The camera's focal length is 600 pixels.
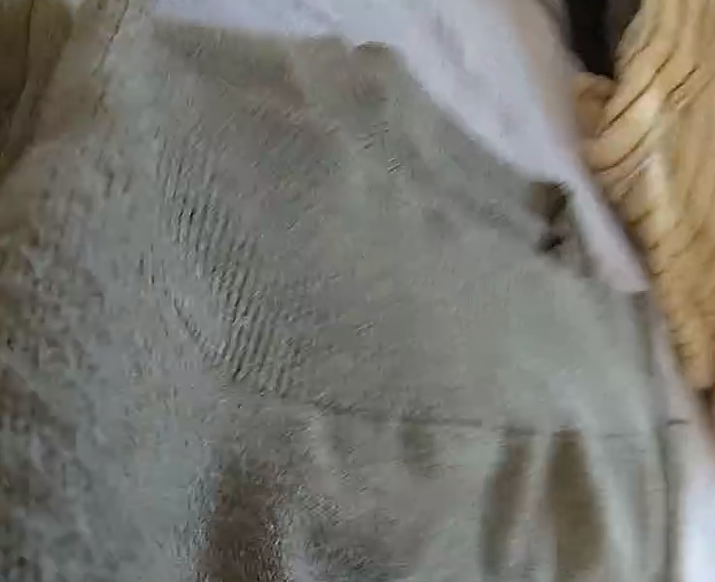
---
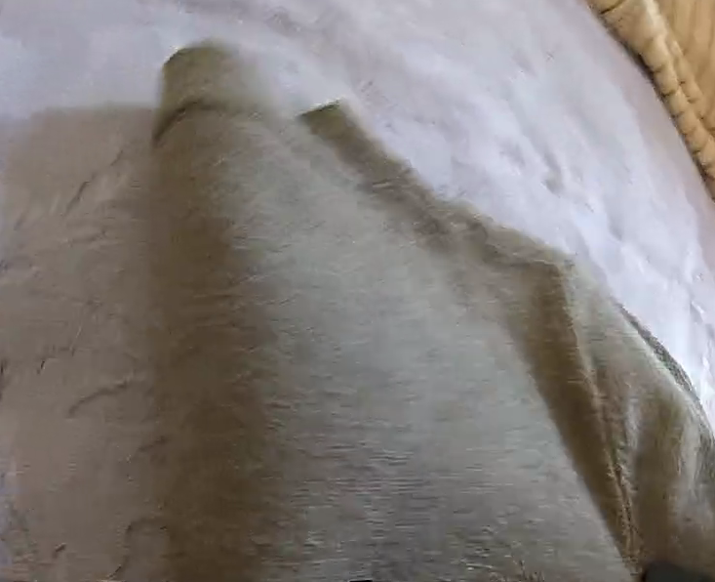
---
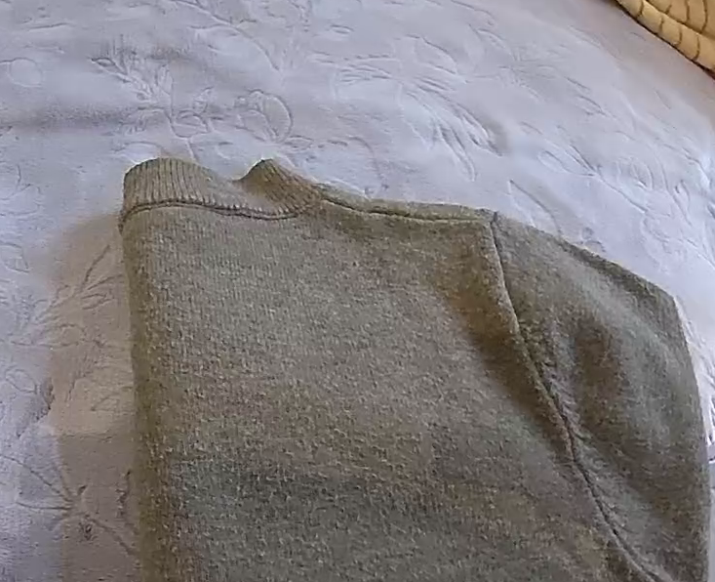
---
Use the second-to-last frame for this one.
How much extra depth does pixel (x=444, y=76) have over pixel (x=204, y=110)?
10.4 cm
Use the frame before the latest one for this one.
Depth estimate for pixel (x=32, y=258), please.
14.0 cm
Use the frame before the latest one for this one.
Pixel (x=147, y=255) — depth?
16.2 cm
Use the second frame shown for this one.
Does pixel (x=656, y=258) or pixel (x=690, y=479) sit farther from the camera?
Pixel (x=656, y=258)
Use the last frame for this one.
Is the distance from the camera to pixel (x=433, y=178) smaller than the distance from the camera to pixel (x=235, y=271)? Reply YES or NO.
NO
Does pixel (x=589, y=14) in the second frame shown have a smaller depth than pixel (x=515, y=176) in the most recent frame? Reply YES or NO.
NO
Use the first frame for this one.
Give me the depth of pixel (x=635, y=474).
29.9 cm
